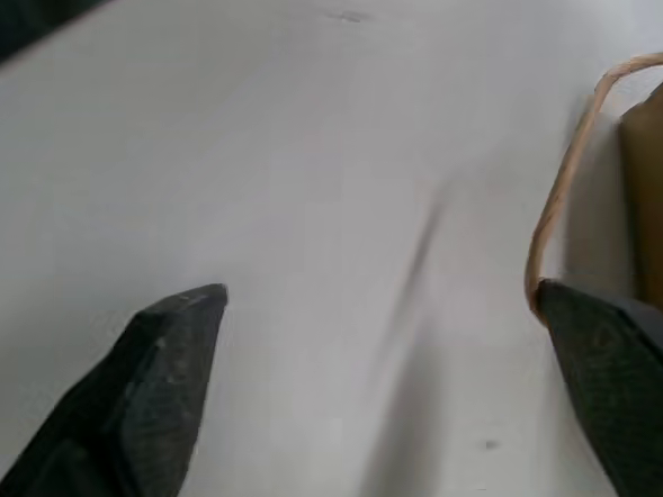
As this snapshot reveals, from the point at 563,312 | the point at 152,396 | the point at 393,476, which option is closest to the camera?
the point at 152,396

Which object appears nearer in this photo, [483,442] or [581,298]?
[581,298]

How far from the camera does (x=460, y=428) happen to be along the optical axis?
0.462 ft

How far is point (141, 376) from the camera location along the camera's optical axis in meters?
0.062

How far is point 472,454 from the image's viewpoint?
0.458ft

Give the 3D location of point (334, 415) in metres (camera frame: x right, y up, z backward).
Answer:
(0.001, -0.045, -0.119)

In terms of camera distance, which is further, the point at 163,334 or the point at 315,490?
the point at 315,490

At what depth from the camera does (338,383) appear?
0.403 feet

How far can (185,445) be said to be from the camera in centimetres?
7.5

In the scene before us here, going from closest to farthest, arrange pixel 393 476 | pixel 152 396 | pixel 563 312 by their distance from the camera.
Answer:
pixel 152 396
pixel 563 312
pixel 393 476

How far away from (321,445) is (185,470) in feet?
0.153

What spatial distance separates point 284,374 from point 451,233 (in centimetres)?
8.5

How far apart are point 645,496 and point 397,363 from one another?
77mm

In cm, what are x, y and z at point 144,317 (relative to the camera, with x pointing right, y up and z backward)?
(-3.1, -1.2, -7.4)

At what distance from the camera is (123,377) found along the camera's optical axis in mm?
62

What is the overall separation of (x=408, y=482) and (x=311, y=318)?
55 mm

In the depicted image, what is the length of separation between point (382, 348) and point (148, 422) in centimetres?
8.3

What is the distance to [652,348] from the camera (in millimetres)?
65

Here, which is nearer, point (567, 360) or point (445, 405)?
point (567, 360)

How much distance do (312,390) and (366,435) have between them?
0.022m

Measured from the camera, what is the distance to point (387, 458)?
12.5cm

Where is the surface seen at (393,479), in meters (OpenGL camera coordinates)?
(0.018, -0.066, -0.124)

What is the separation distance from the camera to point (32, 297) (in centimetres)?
9.8
